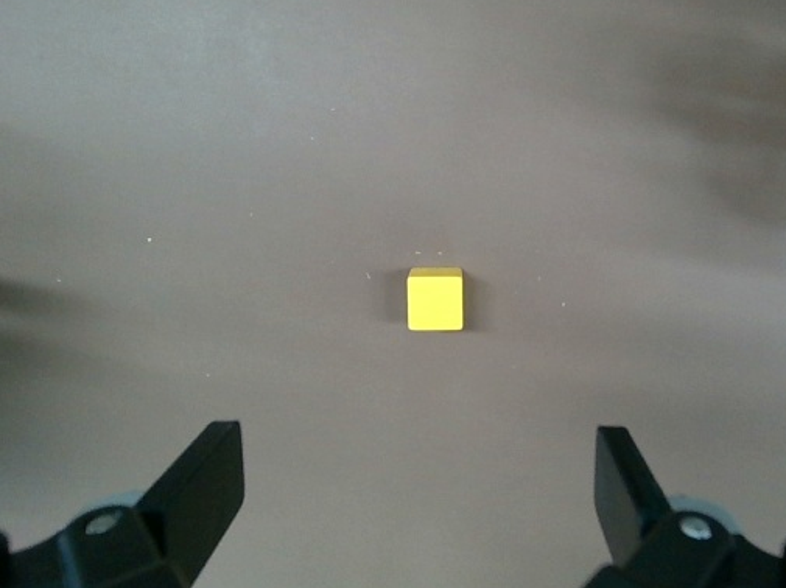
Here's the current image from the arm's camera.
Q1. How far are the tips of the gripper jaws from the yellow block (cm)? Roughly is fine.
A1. 38

